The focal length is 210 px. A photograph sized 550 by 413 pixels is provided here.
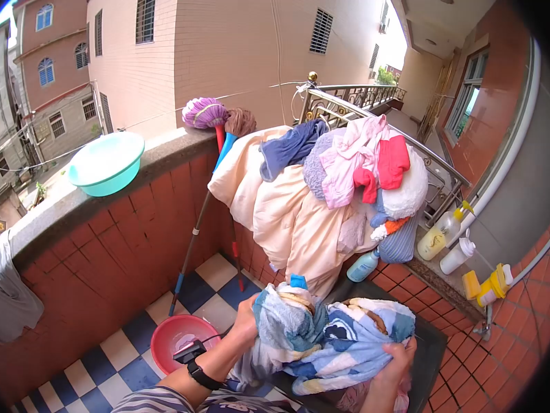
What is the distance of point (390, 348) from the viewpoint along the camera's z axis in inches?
9.32

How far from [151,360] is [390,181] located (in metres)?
1.55

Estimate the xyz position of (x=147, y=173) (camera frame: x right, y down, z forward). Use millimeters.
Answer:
(-497, -131, 713)

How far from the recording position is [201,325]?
110.6 centimetres

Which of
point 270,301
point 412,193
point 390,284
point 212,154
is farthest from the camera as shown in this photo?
point 212,154

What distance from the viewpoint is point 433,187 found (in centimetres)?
149.7

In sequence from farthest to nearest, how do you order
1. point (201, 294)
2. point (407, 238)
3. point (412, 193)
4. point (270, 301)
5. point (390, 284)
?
point (201, 294) > point (390, 284) > point (407, 238) > point (412, 193) > point (270, 301)

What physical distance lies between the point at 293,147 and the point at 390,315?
62.8cm

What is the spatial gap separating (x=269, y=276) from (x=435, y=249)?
42.16 inches

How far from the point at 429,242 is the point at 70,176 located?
1287 mm

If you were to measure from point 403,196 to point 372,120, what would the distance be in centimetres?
29.1

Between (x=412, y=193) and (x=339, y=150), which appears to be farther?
(x=339, y=150)

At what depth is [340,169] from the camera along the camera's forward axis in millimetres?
570

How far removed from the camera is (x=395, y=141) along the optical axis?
0.55m

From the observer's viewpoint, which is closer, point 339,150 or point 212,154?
point 339,150

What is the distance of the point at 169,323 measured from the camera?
982mm

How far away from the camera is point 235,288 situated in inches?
56.95

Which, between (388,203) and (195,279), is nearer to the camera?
(388,203)

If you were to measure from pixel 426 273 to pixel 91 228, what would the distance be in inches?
51.39

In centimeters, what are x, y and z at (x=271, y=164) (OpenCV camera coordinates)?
(-1.1, -15.4, 75.9)

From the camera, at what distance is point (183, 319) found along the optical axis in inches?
41.59

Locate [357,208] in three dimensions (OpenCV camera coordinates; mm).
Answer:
(275, 7, 664)

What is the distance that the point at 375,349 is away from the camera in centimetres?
25.3
